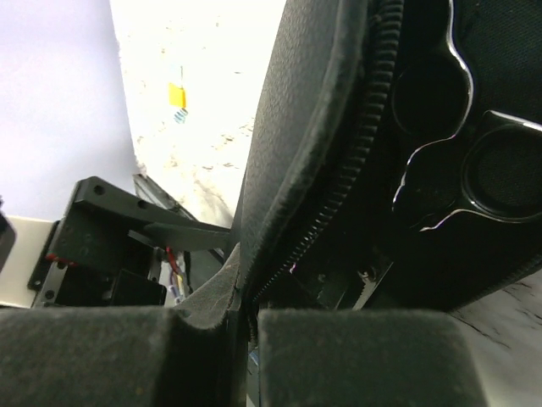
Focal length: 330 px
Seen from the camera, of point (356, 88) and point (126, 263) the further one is point (126, 263).
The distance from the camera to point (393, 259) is 12 cm.
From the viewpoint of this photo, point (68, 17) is 61 cm away.
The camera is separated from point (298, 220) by 8 cm.
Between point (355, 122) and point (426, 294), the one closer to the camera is point (355, 122).
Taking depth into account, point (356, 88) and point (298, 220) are 3 cm apart.
